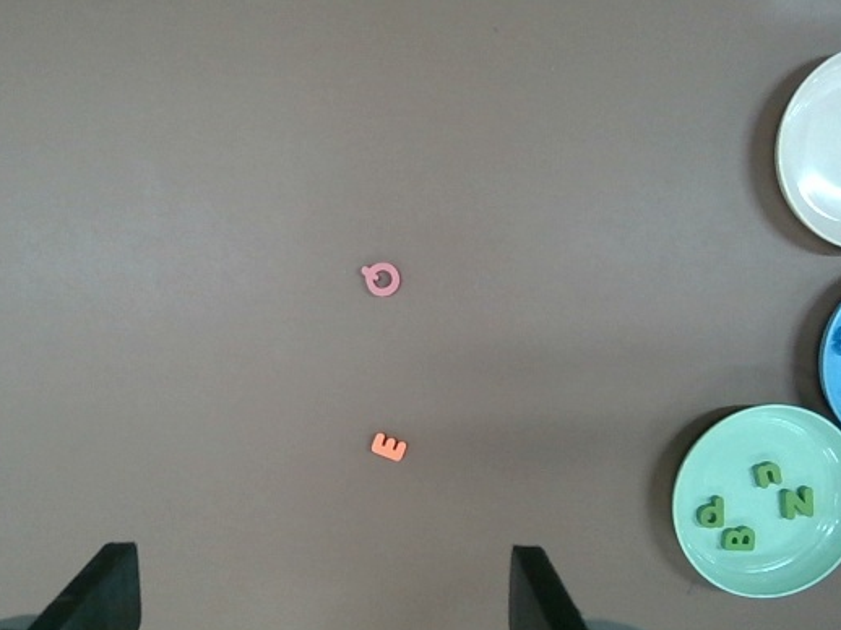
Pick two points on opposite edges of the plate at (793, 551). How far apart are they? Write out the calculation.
Physical size ≈ 19.8 cm
Edges: (769, 406), (769, 596)
Apparent size = 596 - 406 = 190 px
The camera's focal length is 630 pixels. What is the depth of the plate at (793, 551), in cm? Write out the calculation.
Depth = focal length * physical size / apparent size = 630 * 19.8 / 190 = 65.7 cm
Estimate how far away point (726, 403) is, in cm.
64.5
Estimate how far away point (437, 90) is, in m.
0.611
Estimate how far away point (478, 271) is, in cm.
62.6
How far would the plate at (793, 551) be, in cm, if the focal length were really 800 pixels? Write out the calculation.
Depth = focal length * physical size / apparent size = 800 * 19.8 / 190 = 83.4 cm
